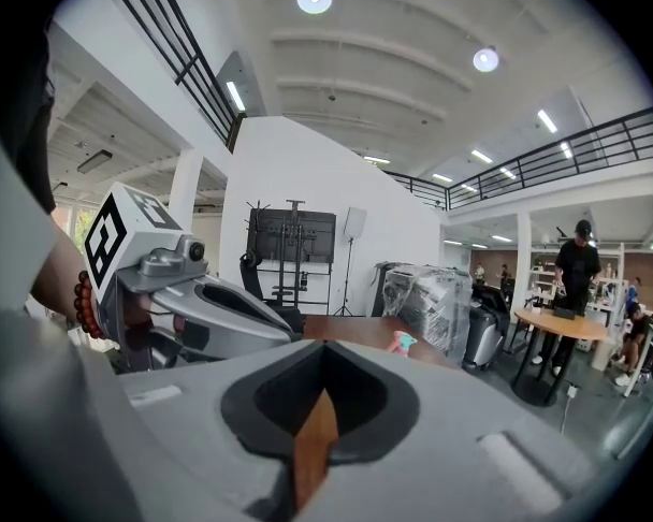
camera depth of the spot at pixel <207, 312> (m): 0.09
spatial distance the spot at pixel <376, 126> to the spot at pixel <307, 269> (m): 5.63
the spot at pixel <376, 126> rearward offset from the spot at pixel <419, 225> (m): 1.95
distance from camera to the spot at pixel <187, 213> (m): 1.51
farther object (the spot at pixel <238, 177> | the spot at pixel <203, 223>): spot at pixel <203, 223>
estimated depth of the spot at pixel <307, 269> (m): 2.21
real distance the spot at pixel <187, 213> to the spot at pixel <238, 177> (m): 1.07
